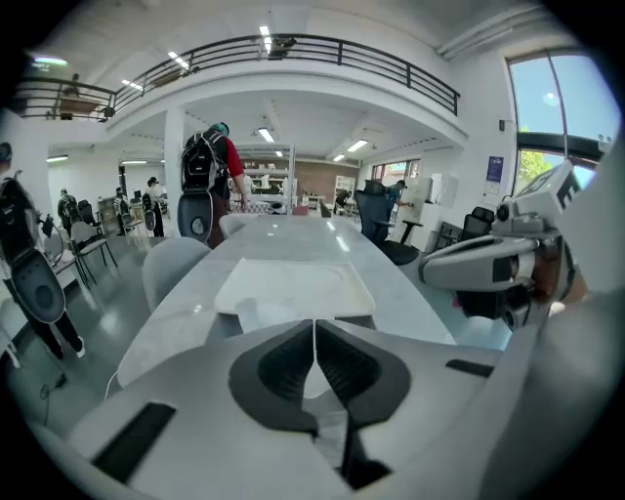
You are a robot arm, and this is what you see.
### Can you tell how far the spot at x=211, y=329 is from the camera (m)?
It's about 0.163 m away.

### Find the depth of the spot at x=287, y=234. [m]
Around 0.721 m.

### I'm trying to tell which is farther from the camera, the spot at x=426, y=329 or the spot at x=422, y=229.
The spot at x=422, y=229 is the farther one.

